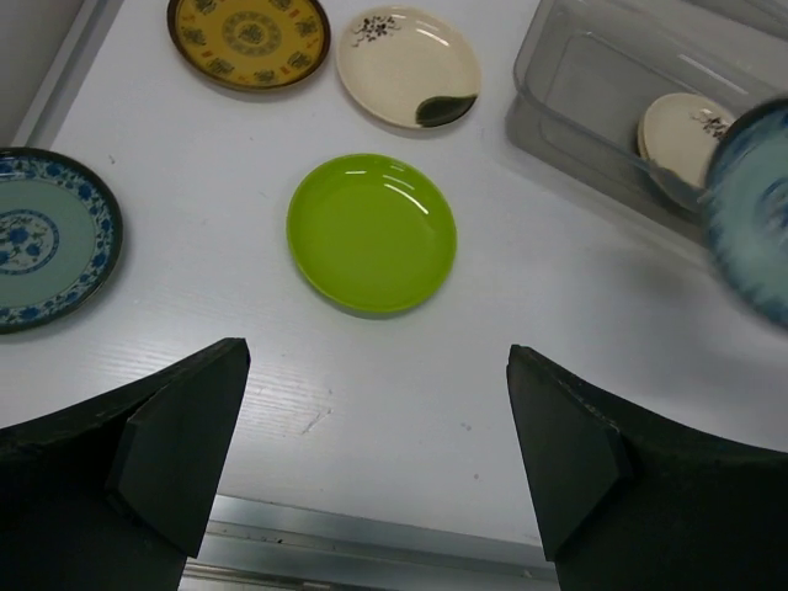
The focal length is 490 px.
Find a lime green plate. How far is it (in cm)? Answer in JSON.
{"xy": [372, 230], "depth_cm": 43.3}
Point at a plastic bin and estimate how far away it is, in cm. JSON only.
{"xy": [579, 86], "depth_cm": 54.9}
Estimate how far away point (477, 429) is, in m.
0.406
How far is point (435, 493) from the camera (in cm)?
38.4
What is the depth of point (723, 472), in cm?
5.2
